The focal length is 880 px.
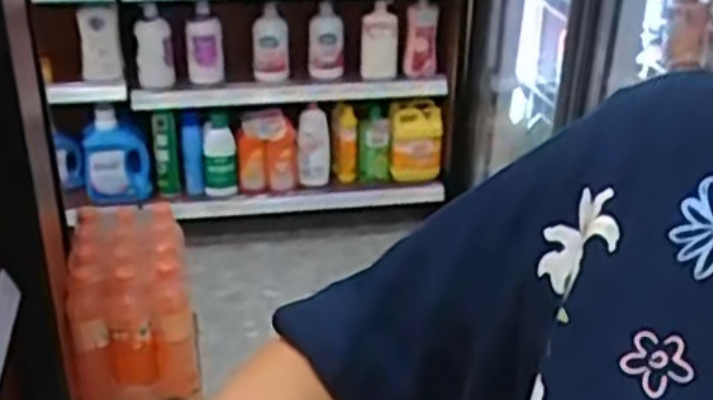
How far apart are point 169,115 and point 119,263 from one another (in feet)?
3.961

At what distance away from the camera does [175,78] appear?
2491 mm

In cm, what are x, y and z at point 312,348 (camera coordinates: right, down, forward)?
(-1.9, 6.4, 37.9)

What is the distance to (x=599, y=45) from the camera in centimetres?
185.4

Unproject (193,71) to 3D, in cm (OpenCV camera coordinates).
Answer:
(-45.4, -35.8, 245.6)

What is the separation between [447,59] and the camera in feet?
9.056

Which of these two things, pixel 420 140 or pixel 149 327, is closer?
pixel 149 327

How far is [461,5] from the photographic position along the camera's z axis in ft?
8.706

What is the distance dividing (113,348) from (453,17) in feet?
5.462

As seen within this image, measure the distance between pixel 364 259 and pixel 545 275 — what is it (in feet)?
8.844

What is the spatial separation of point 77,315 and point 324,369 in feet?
3.321

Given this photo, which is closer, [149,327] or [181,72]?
[149,327]

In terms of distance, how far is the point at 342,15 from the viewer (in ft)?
8.395

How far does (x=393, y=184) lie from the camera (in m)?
2.979

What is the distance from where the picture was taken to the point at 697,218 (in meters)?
0.230

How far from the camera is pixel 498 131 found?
2.782m

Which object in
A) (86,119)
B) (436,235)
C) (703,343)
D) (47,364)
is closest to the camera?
(703,343)

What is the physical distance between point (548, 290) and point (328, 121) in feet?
8.338

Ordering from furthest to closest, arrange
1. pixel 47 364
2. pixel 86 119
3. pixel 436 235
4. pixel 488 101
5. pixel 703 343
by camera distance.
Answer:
pixel 488 101 → pixel 86 119 → pixel 47 364 → pixel 436 235 → pixel 703 343

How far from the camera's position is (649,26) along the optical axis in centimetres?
188.5

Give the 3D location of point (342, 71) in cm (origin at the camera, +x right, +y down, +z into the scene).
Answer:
(-4.3, -38.8, 267.4)

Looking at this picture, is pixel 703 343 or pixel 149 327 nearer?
pixel 703 343

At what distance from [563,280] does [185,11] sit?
2103mm
